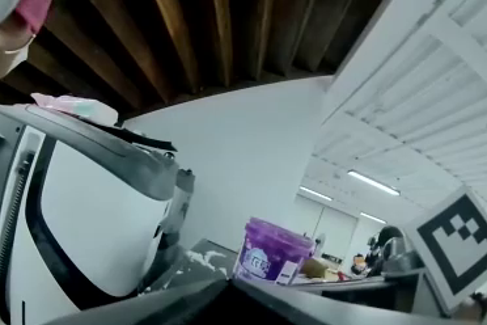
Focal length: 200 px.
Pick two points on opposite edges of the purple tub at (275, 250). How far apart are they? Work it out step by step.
Real size ≈ 13.2 cm
Opposite edges: (243, 246), (302, 261)
Size in pixels = √((302 − 243)² + (261 − 246)²) = 61 px
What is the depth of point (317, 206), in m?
4.179
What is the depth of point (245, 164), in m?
1.699
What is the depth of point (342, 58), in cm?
146.6
